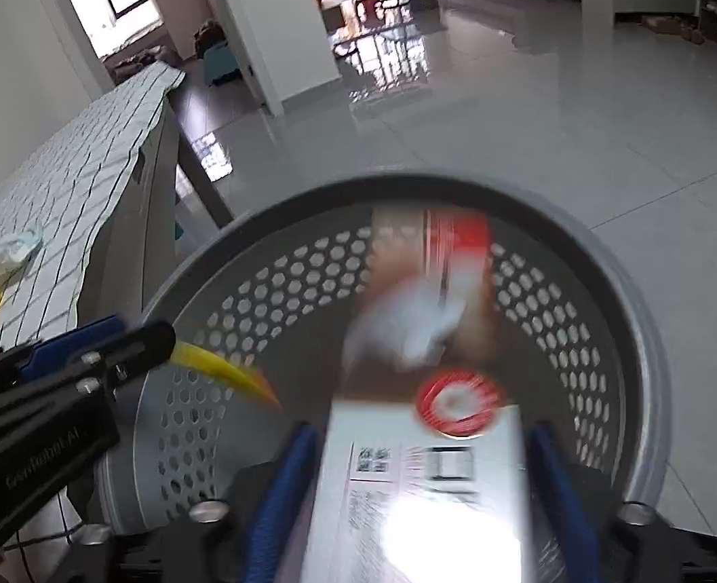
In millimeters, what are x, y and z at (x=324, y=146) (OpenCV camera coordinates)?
(-165, -651, 1795)

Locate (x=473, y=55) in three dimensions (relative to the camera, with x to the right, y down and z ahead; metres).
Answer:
(0.626, -1.443, 2.158)

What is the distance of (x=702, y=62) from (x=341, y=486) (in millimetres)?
3106

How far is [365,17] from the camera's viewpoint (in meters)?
3.422

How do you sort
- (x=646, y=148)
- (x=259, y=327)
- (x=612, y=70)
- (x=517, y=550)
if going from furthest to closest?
(x=612, y=70)
(x=646, y=148)
(x=259, y=327)
(x=517, y=550)

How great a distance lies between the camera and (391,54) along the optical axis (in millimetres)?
2463

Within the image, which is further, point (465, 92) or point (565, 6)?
point (565, 6)

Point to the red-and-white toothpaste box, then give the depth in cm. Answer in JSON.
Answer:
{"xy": [427, 481], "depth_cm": 8.0}

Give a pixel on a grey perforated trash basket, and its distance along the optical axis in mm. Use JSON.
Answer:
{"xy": [629, 305], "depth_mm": 138}

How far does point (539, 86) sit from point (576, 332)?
2000 mm

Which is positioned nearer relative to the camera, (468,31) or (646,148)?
(646,148)

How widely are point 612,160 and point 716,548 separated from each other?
1.562 meters

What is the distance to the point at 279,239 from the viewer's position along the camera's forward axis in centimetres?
26.0

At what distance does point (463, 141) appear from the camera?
1.529 metres

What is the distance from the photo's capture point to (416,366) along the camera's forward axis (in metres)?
0.102

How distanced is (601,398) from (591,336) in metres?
0.030

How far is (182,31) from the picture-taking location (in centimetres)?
439.2

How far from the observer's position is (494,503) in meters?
0.073

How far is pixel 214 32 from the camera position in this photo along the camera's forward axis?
3.131 metres
